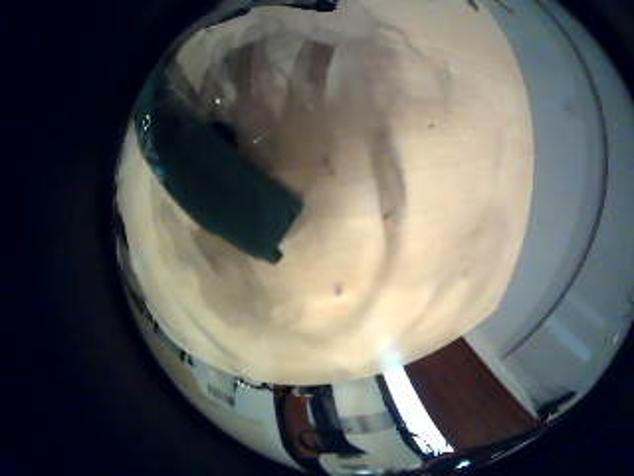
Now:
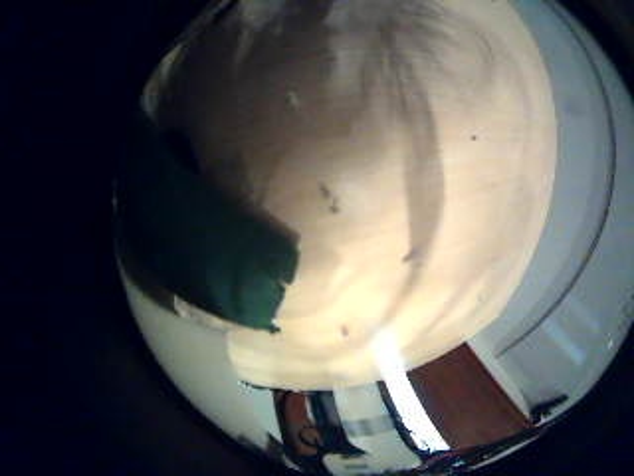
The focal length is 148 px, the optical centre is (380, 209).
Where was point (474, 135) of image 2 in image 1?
[432, 124]
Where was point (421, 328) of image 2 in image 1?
[410, 300]
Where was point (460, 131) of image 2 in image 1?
[420, 120]
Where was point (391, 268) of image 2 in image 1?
[374, 223]
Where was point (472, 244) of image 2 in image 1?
[446, 213]
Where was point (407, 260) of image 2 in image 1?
[387, 217]
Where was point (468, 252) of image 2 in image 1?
[443, 220]
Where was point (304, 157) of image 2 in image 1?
[313, 138]
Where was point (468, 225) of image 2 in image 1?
[438, 193]
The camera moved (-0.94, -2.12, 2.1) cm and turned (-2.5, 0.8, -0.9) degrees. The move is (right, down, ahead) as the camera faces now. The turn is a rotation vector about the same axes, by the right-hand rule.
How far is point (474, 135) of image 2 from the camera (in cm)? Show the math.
In image 1: (432, 124)
Lens distortion: too large to triangulate
Depth by eye ≈ 5.2 cm
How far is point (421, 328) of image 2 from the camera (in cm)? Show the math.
In image 1: (410, 300)
Lens distortion: too large to triangulate
Depth by eye ≈ 9.6 cm
